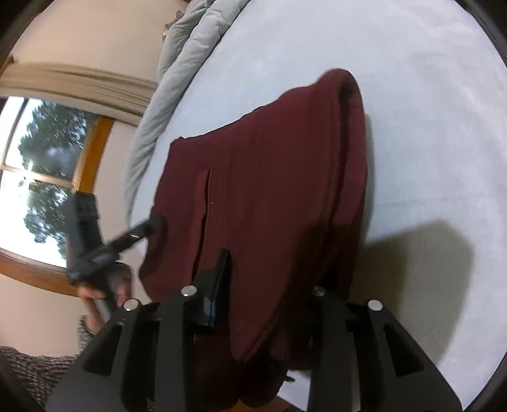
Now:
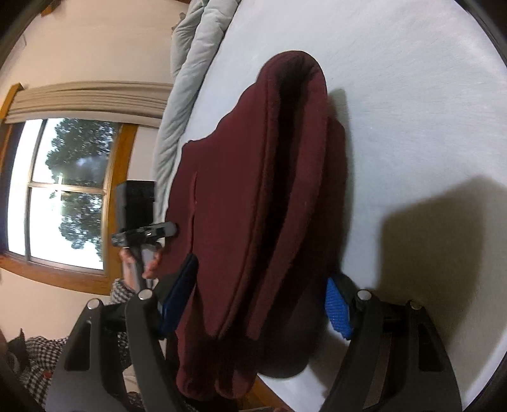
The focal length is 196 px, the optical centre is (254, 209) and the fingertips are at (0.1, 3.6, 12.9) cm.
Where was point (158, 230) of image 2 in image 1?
[146, 228]
